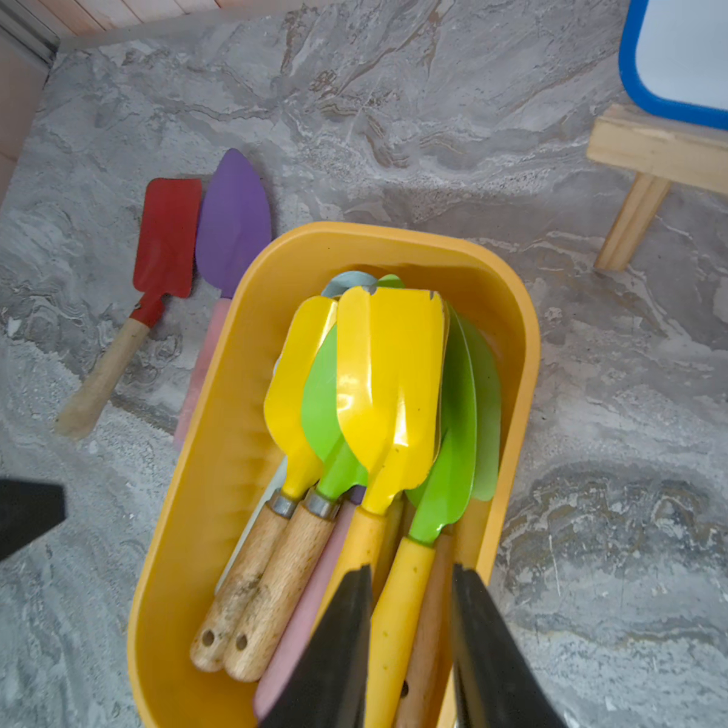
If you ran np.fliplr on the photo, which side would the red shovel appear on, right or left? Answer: Right
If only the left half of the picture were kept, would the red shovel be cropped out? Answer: No
